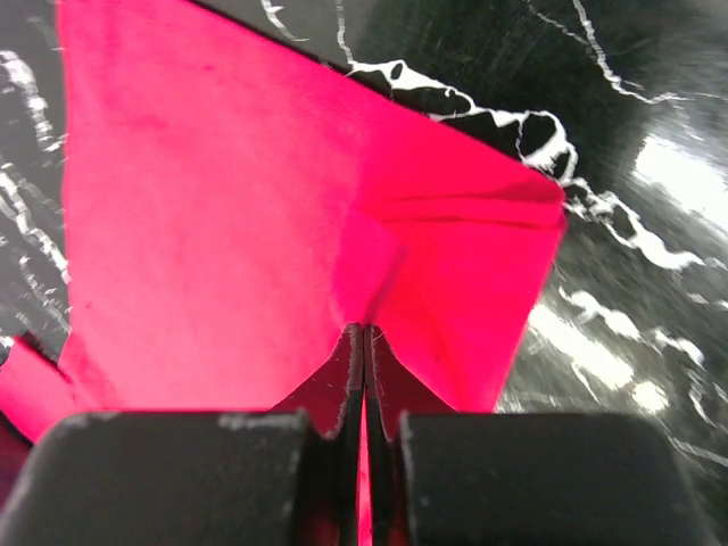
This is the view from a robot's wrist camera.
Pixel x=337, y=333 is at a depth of 25.4 centimeters.
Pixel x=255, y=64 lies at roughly 20.8 centimeters from the camera.
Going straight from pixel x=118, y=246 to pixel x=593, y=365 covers 30.9 centimeters.
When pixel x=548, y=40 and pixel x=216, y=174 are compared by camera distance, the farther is pixel x=216, y=174.
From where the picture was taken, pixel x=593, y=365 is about 19.5 centimeters away.
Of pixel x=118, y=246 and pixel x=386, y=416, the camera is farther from pixel x=118, y=246.
